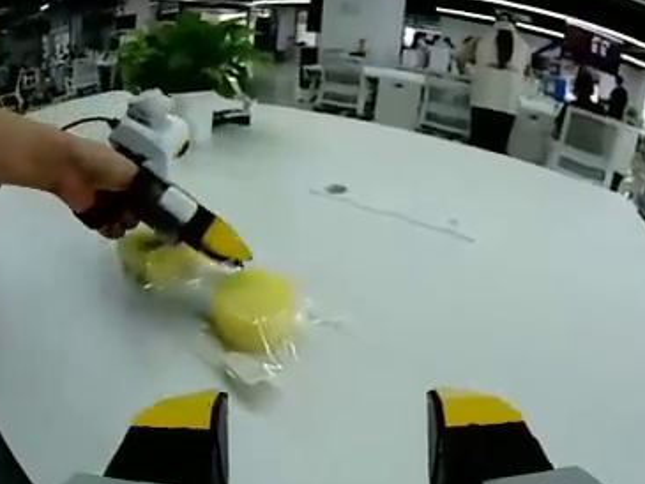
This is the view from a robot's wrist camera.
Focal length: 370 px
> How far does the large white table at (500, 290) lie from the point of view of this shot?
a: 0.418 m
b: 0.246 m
a: 0.418 m
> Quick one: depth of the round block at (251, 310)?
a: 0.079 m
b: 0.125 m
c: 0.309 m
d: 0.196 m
c: 0.309 m
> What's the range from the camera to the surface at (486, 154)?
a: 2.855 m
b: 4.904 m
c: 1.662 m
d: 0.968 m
d: 0.968 m
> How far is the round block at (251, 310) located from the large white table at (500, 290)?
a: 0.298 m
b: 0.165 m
a: 0.298 m
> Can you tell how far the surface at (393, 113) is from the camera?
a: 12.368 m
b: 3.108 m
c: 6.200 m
b: 3.108 m
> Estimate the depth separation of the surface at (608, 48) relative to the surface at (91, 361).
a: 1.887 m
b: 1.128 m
a: 1.887 m
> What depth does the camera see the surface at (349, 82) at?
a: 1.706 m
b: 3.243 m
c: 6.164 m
b: 3.243 m
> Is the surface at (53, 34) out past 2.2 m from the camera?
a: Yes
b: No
a: Yes
